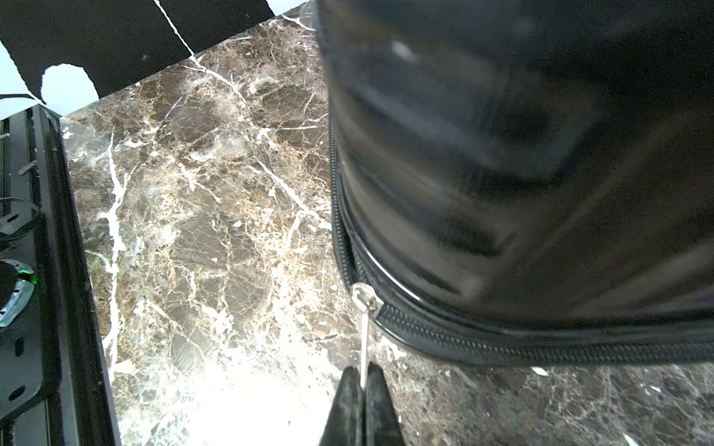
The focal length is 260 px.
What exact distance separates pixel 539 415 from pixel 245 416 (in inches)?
7.42

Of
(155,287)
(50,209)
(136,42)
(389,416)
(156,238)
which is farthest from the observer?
(136,42)

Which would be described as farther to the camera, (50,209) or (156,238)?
(50,209)

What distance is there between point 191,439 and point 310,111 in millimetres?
304

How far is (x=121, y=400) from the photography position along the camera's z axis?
18.4cm

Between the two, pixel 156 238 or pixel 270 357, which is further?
pixel 156 238

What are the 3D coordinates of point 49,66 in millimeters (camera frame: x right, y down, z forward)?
(-431, -205, 371)

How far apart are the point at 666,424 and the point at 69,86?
2.326ft

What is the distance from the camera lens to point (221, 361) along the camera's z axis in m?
0.190

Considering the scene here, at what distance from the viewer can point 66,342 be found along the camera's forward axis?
20.5 centimetres

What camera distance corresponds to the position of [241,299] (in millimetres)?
212

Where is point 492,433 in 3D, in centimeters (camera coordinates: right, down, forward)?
(8.3, 12.0, 15.6)

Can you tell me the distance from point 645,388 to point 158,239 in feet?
1.275

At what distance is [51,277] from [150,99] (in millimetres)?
242

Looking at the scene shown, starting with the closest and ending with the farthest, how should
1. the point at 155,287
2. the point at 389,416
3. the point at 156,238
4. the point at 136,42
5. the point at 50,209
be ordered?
the point at 389,416
the point at 155,287
the point at 156,238
the point at 50,209
the point at 136,42

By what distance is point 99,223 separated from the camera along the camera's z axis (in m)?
0.265

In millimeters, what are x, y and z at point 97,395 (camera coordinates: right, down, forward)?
(-188, 117, 187)

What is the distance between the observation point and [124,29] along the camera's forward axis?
387mm

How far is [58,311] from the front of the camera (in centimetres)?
21.7

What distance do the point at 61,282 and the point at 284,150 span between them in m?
0.229

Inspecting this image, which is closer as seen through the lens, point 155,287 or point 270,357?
point 270,357

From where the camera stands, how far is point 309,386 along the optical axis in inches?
6.98

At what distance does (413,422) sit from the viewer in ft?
0.531
